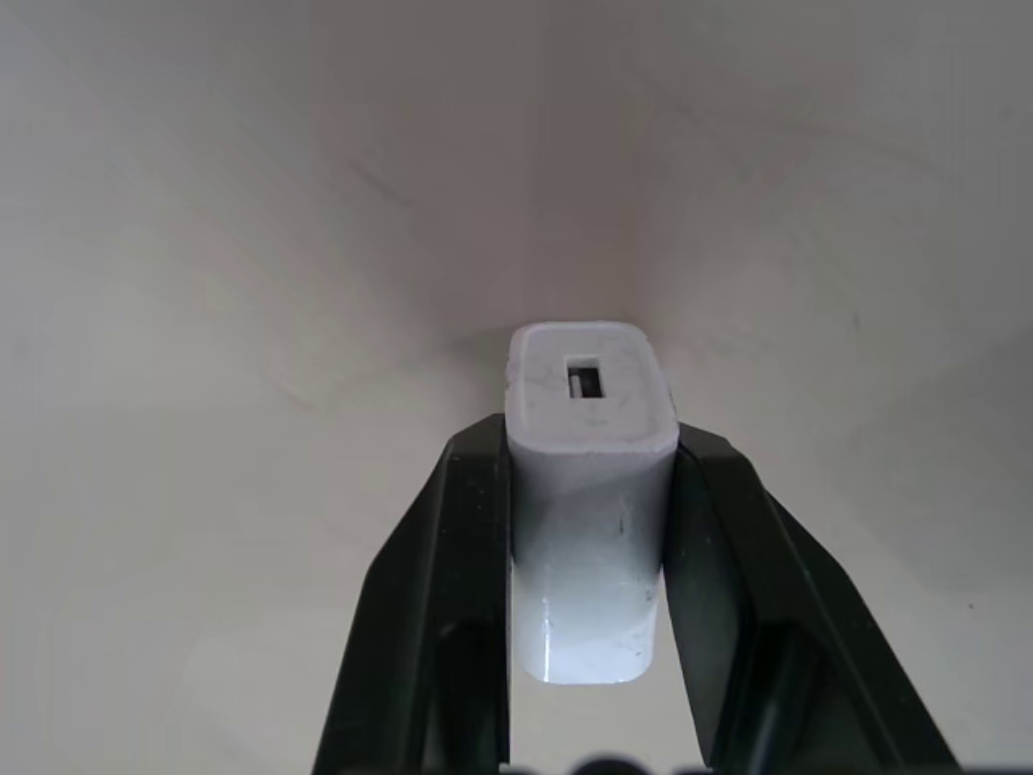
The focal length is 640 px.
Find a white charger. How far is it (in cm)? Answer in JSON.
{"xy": [589, 407], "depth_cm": 8.5}
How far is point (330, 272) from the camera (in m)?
0.109
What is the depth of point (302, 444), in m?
0.129
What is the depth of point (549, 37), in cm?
8.9
